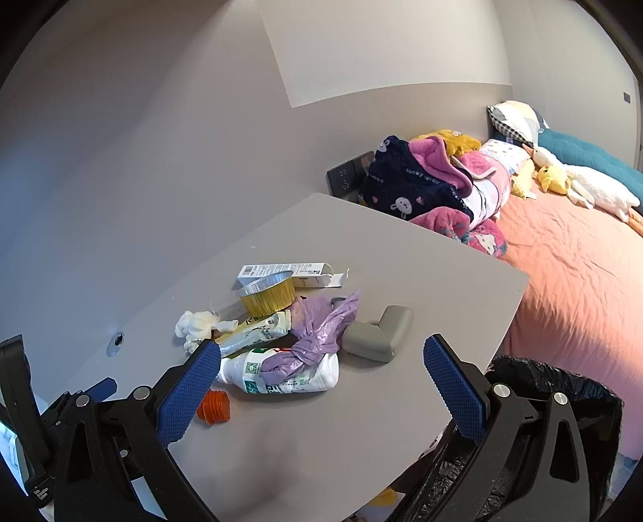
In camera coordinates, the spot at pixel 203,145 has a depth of 38 cm.
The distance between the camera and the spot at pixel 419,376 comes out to 22 cm.
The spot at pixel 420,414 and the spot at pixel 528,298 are 61 cm apart.
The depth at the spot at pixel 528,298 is 53 cm.
